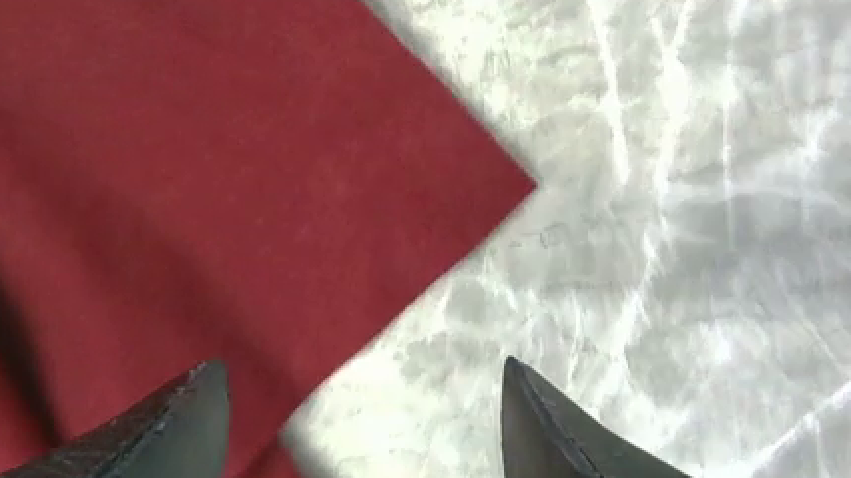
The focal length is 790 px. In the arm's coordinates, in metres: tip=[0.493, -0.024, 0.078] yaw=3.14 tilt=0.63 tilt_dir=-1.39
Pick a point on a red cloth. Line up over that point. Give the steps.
Red cloth: at (78, 140)
Going straight down, the gripper lands at: (401, 293)
Offset right in the picture ~ -0.085 m
Offset up in the picture ~ 0.040 m
Picture right, in the arm's axes = (cos(yaw), sin(yaw)) = (cos(3.14), sin(3.14)) = (-1.000, 0.002)
Picture up, in the arm's axes = (-sin(yaw), cos(yaw)) = (-0.002, -1.000)
Move = offset right * picture right + offset up * picture up = -0.085 * (-1.000, 0.002) + 0.040 * (-0.002, -1.000) = (0.085, -0.040) m
New position = tip + move = (0.493, -0.024) + (0.085, -0.040) = (0.578, -0.064) m
Distance to move = sqrt(0.085**2 + (-0.040)**2) = 0.094 m
Lined up before the move (within 0.02 m)? 0.094 >= 0.02, so no
